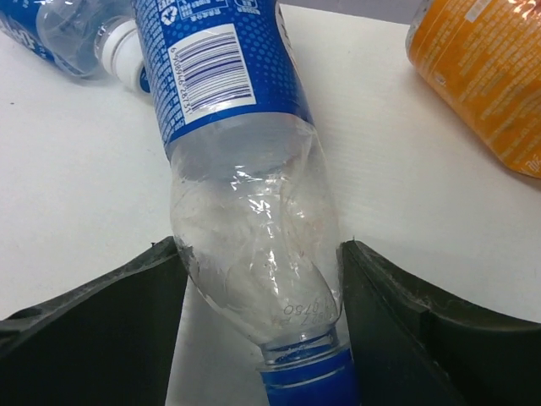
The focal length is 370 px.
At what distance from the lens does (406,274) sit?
0.103 m

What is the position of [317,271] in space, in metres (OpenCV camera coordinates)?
(0.014, 0.021, 0.112)

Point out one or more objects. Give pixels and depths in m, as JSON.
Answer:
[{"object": "blue-label bottle", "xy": [245, 211], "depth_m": 0.112}]

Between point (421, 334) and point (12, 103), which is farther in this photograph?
point (12, 103)

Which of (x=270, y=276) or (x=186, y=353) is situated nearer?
(x=270, y=276)

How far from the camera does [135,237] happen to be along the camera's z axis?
0.544 feet

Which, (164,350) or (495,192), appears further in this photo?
(495,192)

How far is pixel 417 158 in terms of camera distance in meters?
0.160

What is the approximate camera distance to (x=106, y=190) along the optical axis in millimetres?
177

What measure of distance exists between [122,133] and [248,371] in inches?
5.12

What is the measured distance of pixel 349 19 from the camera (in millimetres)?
193

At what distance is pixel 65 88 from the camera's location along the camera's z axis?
0.672ft

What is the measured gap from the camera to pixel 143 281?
9.8cm

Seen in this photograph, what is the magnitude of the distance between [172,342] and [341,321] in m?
0.062

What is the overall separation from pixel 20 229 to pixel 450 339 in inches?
7.47

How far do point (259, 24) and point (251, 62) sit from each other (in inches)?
0.62

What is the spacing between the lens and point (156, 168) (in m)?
0.177

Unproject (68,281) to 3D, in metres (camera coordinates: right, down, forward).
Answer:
(-0.090, 0.035, 0.163)
